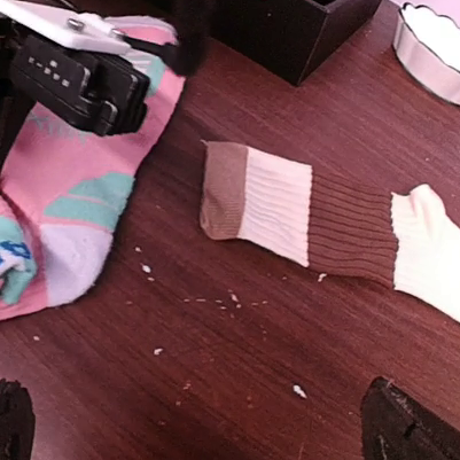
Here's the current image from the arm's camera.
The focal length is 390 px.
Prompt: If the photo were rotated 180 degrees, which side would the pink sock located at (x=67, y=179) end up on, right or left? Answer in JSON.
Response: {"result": "right"}

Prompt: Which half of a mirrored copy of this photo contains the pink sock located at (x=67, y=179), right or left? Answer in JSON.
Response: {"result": "right"}

